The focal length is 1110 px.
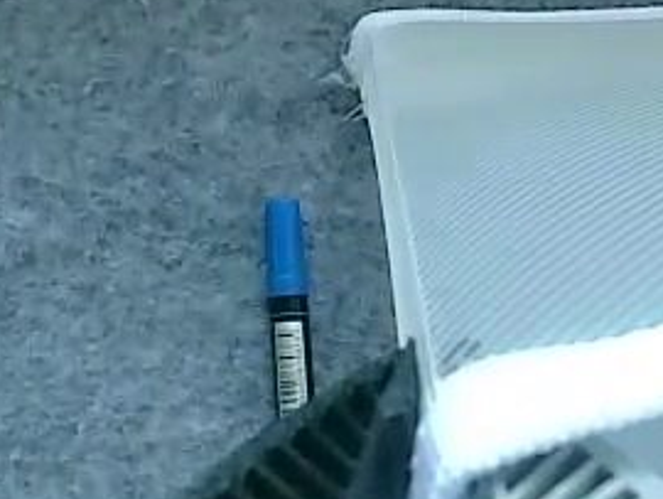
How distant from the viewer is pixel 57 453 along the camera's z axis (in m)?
0.292

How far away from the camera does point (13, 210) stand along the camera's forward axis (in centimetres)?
30.0

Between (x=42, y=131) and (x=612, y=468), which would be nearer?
(x=612, y=468)

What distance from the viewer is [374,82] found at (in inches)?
11.15

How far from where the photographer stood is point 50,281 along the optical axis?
0.976 ft

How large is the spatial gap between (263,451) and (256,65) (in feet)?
0.653

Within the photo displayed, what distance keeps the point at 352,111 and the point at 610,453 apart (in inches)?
7.72

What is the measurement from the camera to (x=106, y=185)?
299 mm

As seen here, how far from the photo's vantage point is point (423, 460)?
11.0cm

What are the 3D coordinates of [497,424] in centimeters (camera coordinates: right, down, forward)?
(1.6, 1.7, 10.9)

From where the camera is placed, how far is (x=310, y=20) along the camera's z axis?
0.298 m

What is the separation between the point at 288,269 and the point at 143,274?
0.127 ft

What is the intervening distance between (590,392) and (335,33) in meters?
0.202

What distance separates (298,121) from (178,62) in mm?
36

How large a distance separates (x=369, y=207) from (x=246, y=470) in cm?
18.5

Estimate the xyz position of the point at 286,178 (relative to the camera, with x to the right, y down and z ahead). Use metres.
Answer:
(-0.012, -0.019, 0.294)

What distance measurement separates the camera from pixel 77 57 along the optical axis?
0.303 metres

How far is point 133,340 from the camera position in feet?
0.962

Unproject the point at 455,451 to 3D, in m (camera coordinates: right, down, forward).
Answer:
(0.012, 0.020, 0.107)
